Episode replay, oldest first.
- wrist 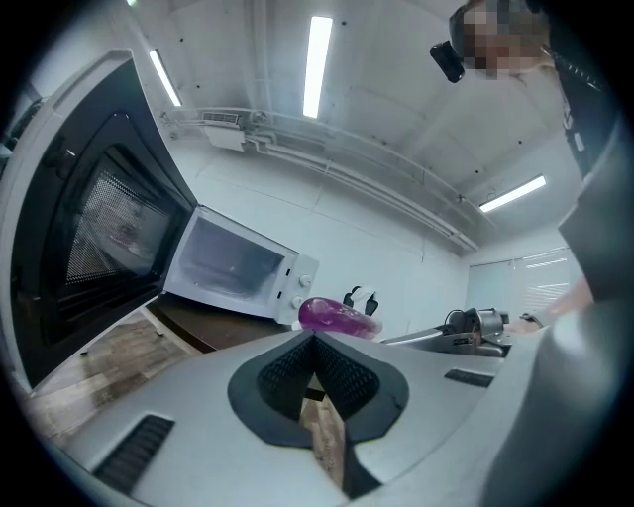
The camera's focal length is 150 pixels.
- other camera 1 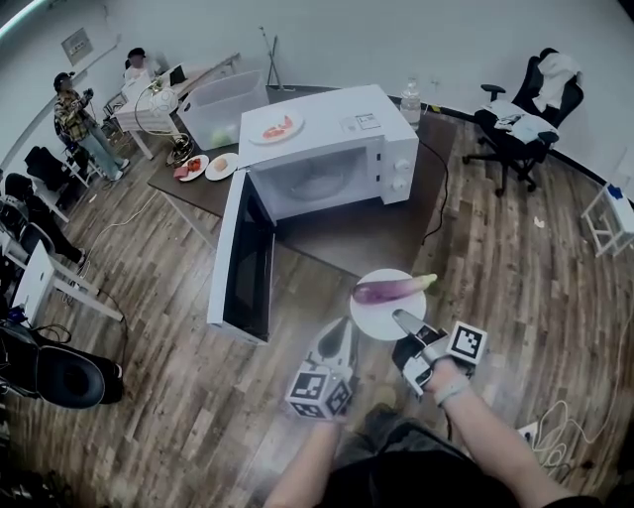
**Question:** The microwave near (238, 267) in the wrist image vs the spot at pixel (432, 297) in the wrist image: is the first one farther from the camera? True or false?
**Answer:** false

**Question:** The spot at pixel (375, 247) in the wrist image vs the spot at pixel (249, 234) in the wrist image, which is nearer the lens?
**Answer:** the spot at pixel (249, 234) in the wrist image

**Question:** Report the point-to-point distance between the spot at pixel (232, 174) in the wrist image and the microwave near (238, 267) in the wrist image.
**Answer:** 2.87 meters

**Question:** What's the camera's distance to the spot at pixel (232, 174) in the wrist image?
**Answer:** 2.54 meters

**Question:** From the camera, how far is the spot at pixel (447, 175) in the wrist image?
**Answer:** 2.32 meters

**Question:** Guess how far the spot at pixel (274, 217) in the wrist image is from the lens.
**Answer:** 2.49 meters

